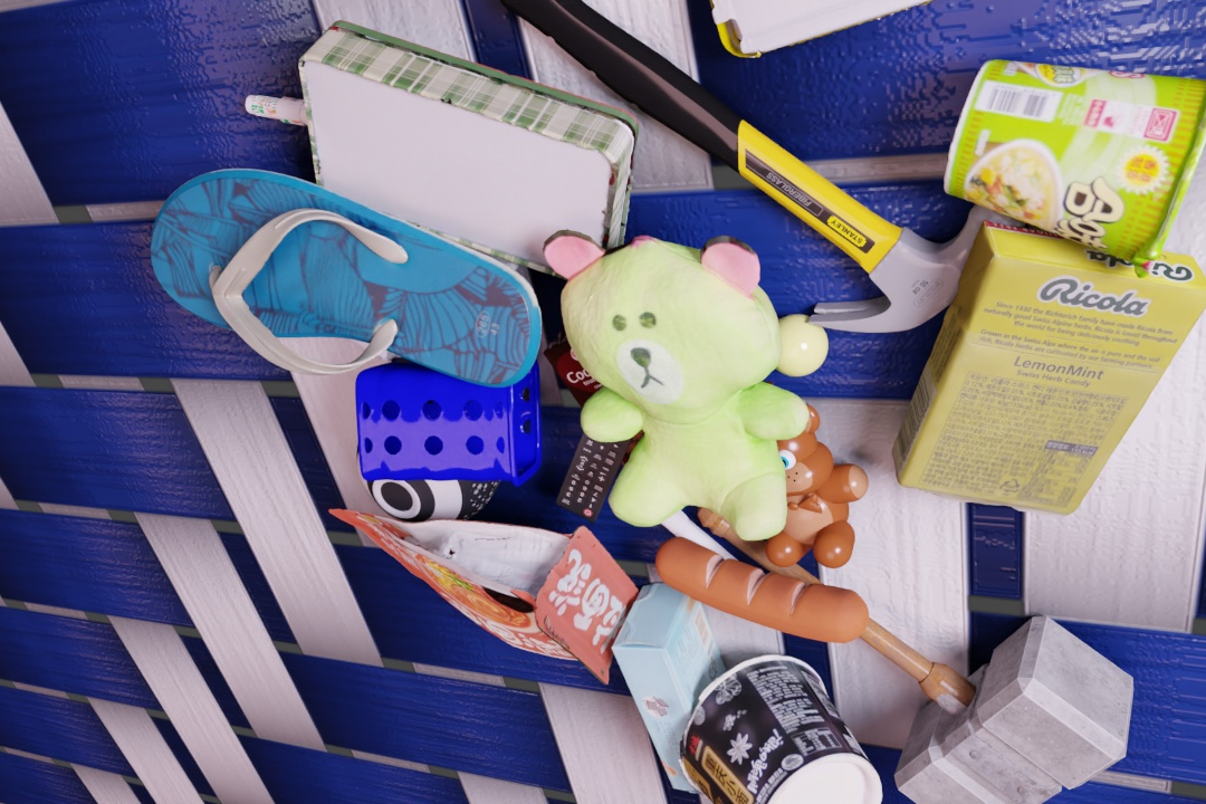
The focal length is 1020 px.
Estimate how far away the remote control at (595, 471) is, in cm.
73.5
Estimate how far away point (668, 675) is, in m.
0.83
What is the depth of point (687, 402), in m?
0.58
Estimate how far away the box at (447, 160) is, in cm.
63.8
